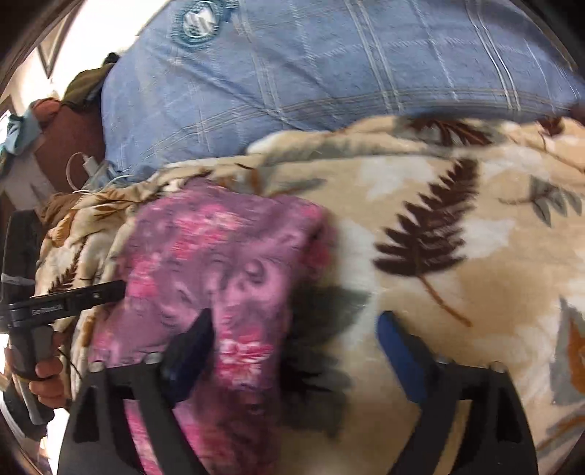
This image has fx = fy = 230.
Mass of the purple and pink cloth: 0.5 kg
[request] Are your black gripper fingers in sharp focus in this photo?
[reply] No, the black gripper fingers in the foreground are blurry.
[request] camera to the spot at <302, 69> distance pls
In centimetres, please.
[reply] 21.7
[request] Please estimate how far the spot at <302, 69> lies from the blanket at pixel <457, 255>. In centimetres, please.
[reply] 26.7
[request] How much distance separates the camera from the blanket at pixel <457, 255> (centimetres)?
[reply] 11.4
[request] Report the depth value at the spot at <389, 215>. In centimetres, please.
[reply] 16.7
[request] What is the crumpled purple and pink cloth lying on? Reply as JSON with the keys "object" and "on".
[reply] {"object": "purple and pink cloth", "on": "leaf-print fabric"}
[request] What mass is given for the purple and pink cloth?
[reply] The mass given for the purple and pink cloth is 0.5 kg.
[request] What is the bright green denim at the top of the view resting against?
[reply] The denim is blue, not green.
